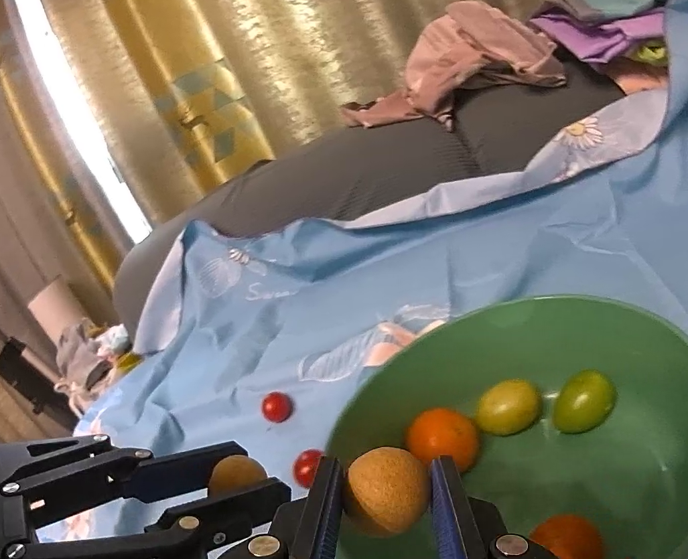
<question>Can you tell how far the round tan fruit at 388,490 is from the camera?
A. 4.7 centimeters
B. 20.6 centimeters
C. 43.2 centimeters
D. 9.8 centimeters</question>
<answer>D. 9.8 centimeters</answer>
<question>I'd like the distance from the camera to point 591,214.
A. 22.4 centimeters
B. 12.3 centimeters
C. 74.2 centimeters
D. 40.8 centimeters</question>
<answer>D. 40.8 centimeters</answer>
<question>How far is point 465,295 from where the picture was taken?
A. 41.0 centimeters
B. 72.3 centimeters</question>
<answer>A. 41.0 centimeters</answer>
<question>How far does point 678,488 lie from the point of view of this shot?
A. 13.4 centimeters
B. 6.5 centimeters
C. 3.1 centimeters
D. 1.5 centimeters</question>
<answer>A. 13.4 centimeters</answer>
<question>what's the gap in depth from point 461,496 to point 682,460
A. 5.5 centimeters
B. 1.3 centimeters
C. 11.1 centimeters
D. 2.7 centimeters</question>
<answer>A. 5.5 centimeters</answer>
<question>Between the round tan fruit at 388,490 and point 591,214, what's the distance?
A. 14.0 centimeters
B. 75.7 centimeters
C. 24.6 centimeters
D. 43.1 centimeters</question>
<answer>D. 43.1 centimeters</answer>
